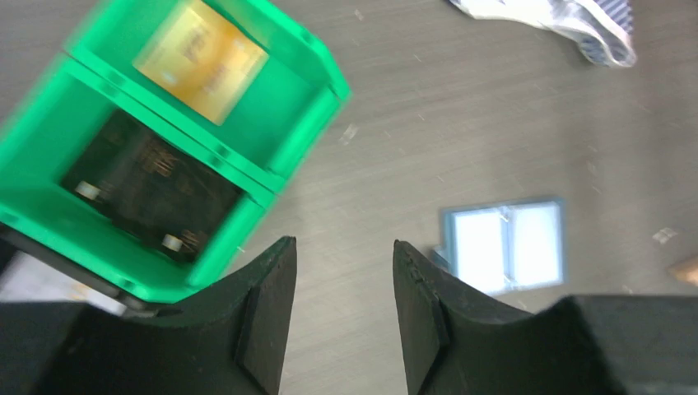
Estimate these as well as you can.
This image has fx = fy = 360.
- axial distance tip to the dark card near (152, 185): 13.4 cm
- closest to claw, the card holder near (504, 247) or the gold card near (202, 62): the gold card
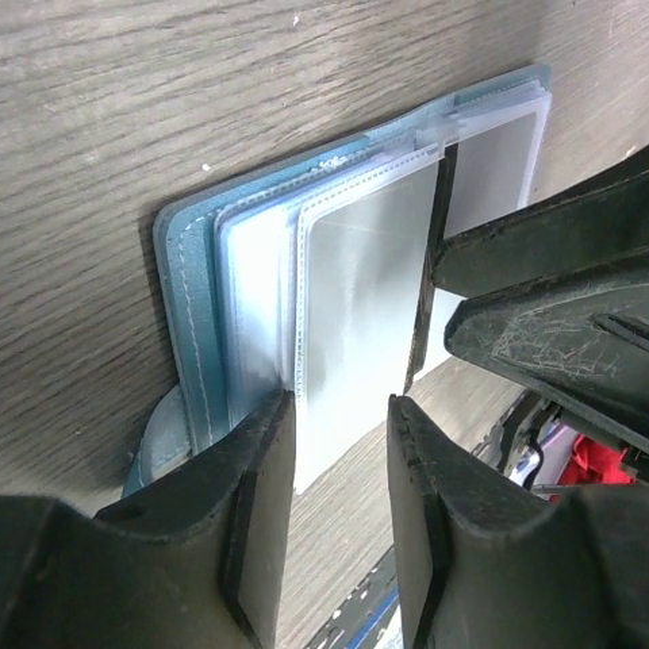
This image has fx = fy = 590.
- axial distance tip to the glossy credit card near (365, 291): 2.7 cm
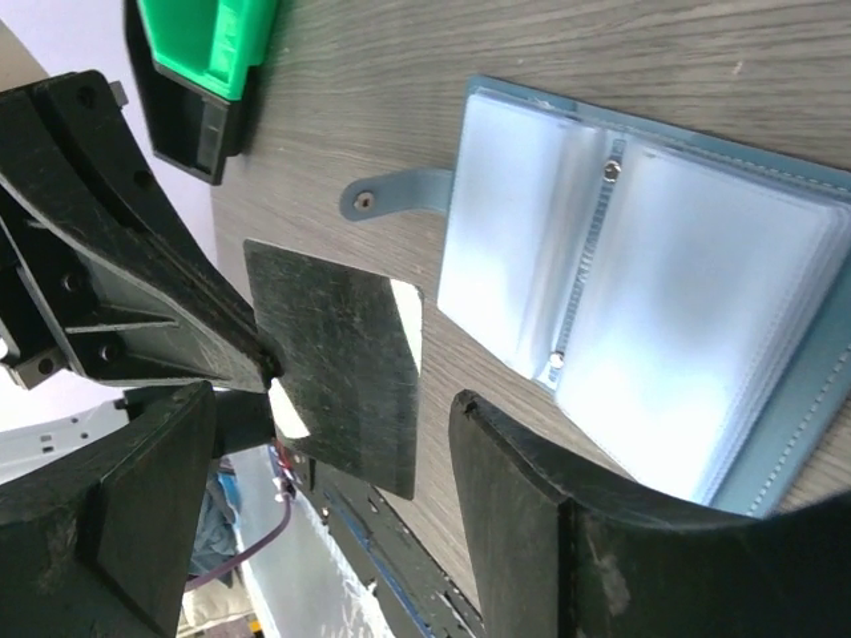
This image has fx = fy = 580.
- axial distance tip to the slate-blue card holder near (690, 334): 1.6 cm
